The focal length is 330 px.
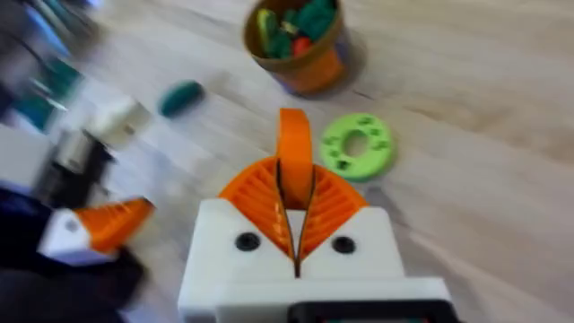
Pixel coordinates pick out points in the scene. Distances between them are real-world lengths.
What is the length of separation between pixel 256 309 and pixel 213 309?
0.014 meters

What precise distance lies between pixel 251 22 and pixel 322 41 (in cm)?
12.6

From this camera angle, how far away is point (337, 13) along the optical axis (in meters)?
0.425

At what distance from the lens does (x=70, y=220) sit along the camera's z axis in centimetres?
33.6

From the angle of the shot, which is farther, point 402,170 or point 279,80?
point 279,80

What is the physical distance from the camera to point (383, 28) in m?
0.524

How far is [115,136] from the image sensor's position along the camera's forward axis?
16.09 inches

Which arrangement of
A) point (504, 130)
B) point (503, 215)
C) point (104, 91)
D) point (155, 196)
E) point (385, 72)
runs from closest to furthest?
1. point (503, 215)
2. point (504, 130)
3. point (385, 72)
4. point (155, 196)
5. point (104, 91)

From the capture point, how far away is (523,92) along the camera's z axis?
0.386 m

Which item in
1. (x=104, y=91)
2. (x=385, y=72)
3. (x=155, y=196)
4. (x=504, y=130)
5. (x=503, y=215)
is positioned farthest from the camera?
(x=104, y=91)

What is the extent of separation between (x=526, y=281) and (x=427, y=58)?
30.2 cm

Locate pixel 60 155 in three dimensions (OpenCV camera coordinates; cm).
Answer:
(-25.3, -0.1, 35.8)

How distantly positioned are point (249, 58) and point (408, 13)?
28.4cm

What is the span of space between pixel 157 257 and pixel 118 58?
0.558 metres

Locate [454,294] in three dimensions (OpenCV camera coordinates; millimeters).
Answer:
(160, 135, 320)

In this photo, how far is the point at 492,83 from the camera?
40.7 cm

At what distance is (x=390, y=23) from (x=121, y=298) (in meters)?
0.578

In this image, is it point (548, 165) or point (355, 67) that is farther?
point (355, 67)

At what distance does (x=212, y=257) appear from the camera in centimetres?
12.9

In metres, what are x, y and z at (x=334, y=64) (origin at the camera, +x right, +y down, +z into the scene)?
(0.063, -0.132, 0.466)

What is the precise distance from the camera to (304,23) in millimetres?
469

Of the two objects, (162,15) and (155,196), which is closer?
(155,196)

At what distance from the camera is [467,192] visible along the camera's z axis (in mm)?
358
